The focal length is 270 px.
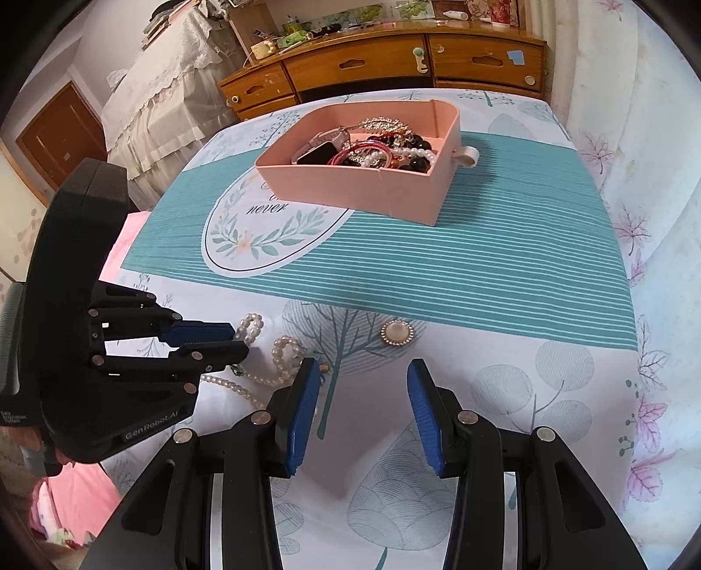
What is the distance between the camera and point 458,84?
22.98 inches

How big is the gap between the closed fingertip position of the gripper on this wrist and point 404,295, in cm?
6.7

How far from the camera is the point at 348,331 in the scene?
0.569 feet

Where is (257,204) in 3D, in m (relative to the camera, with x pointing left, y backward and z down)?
(0.113, -0.265, -0.106)

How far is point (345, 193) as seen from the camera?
0.21m

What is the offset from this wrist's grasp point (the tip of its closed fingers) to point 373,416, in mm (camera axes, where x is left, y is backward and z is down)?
(-5, -17, 29)

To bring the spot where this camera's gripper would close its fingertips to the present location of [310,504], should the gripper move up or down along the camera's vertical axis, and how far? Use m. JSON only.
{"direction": "down", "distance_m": 0.086}

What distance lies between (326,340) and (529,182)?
222 mm

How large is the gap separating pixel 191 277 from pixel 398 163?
0.769 ft

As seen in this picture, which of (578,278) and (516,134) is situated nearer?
(578,278)

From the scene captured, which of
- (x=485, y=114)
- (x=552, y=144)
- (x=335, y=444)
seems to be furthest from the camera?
(x=485, y=114)

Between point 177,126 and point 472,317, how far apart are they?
1.46 m

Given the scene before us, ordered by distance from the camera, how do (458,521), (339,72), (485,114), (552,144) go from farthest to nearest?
(339,72) → (485,114) → (552,144) → (458,521)

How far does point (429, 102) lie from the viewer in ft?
0.68

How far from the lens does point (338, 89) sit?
0.72 m

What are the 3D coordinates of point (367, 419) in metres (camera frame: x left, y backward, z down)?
(-0.003, -0.146, 0.068)

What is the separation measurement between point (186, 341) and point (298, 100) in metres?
1.03

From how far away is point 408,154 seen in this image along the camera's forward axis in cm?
21.7

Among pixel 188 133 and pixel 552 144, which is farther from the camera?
pixel 188 133

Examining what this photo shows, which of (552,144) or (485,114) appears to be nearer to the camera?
(552,144)

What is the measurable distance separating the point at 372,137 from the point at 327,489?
309mm

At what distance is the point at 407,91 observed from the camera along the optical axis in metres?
0.33

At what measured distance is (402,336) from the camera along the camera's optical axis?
0.16 m

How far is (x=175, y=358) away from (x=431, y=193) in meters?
0.19

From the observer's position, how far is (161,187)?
1.29 m

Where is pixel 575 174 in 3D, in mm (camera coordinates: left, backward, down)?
(-215, -186, -129)

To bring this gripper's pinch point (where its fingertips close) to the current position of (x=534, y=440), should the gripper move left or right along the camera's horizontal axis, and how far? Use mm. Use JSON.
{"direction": "right", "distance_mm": 53}
